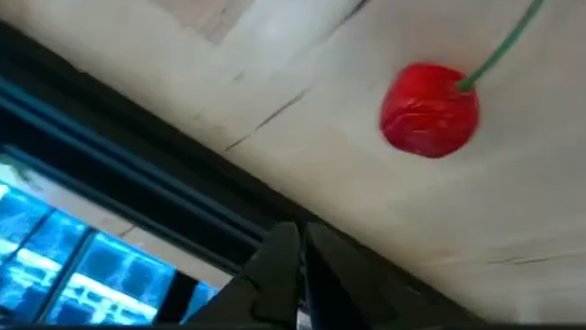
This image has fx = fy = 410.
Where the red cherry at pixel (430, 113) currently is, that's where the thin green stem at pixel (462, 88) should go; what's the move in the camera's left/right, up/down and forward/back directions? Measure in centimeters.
left: 0.8 cm / down: 0.6 cm / back: 0.0 cm
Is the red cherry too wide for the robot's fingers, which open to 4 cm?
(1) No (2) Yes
1
